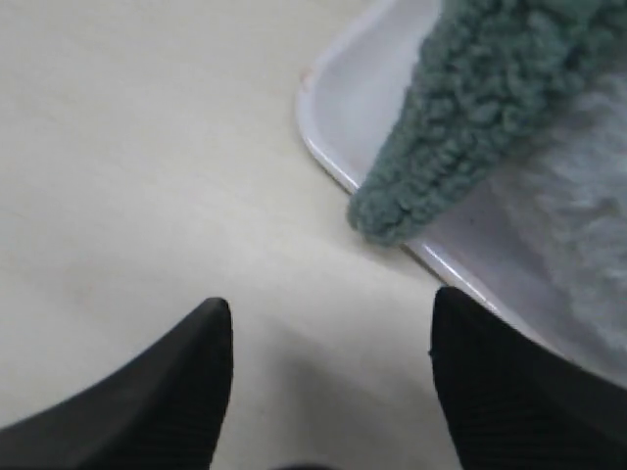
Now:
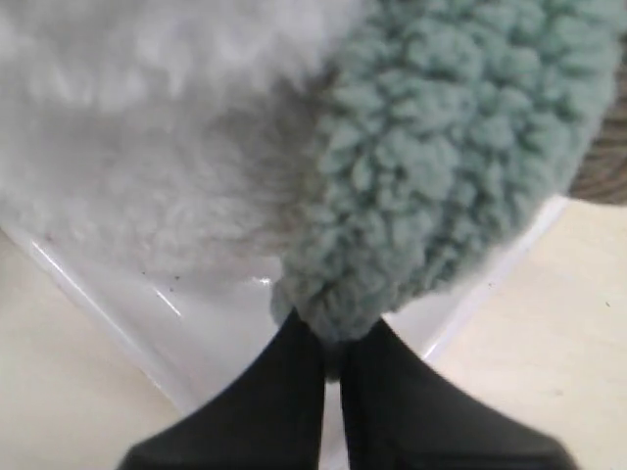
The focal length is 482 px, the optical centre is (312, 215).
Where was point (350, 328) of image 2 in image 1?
moved
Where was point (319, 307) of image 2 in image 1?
moved
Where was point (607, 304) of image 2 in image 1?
out of view
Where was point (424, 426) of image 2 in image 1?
on the gripper
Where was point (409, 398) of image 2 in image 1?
on the gripper
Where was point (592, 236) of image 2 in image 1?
out of view
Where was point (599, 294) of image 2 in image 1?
out of view
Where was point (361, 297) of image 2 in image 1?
moved
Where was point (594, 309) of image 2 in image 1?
out of view
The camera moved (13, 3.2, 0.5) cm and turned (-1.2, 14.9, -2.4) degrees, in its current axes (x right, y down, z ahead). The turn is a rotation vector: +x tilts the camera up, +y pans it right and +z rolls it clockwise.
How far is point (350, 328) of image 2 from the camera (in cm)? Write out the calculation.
Match in image 1: it moved, so can't triangulate
Depth by eye ≈ 9.1 cm
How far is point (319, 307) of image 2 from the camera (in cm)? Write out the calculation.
Match in image 1: it moved, so can't triangulate
Depth by eye ≈ 8.9 cm
